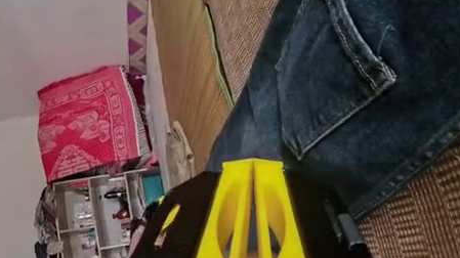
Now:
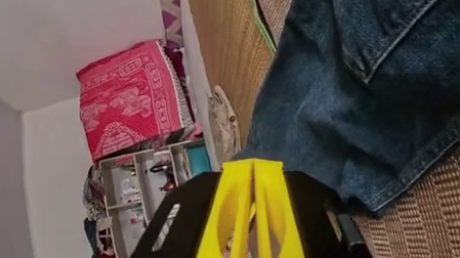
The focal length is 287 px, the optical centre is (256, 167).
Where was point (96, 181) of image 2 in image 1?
[49, 204]
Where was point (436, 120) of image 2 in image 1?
[351, 195]
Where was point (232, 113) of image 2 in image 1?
[189, 151]
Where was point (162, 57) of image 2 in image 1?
[124, 84]
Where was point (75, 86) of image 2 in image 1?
[35, 104]
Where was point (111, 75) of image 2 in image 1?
[71, 96]
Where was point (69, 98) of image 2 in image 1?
[27, 116]
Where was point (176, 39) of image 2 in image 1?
[139, 66]
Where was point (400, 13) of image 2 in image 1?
[325, 116]
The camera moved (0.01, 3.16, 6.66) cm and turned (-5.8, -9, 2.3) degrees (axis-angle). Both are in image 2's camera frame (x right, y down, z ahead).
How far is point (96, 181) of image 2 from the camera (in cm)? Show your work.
Same point in image 1: (49, 204)
Lens distortion: too large to triangulate
Estimated depth: about 310.4 cm
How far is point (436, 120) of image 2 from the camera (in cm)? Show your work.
Same point in image 1: (351, 195)
Lens distortion: too large to triangulate
Estimated depth: about 19.2 cm
